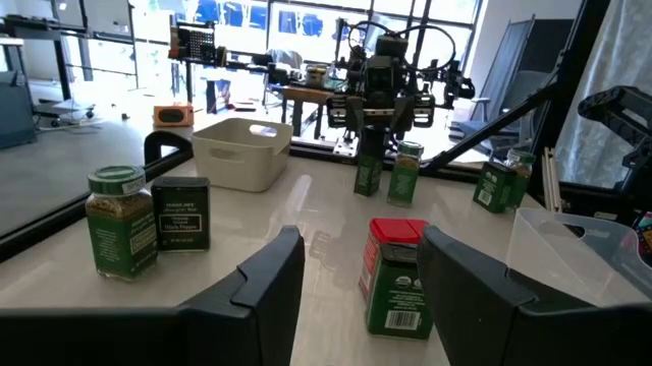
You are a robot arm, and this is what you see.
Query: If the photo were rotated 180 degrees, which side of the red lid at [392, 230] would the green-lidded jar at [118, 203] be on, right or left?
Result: right
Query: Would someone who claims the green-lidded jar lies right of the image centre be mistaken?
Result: yes
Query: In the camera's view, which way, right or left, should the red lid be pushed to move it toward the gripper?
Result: left
